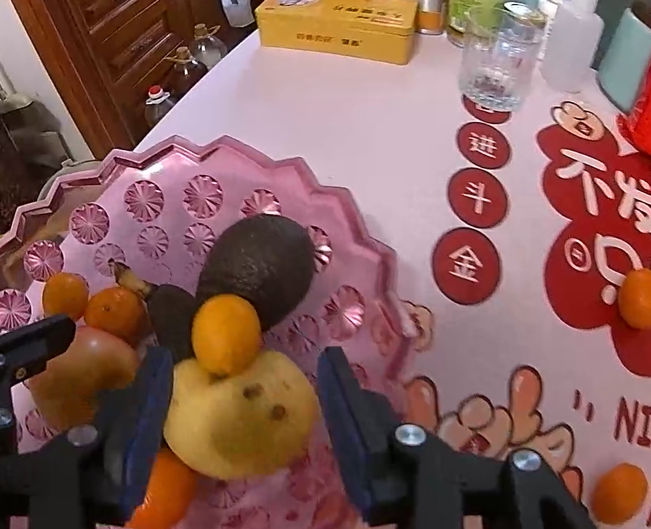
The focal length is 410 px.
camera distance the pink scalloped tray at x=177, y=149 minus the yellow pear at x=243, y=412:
0.099 m
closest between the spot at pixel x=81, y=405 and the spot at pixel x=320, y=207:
the spot at pixel x=81, y=405
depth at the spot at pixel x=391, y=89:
0.387 m
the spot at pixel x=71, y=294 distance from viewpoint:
0.215 m
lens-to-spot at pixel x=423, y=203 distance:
0.309 m
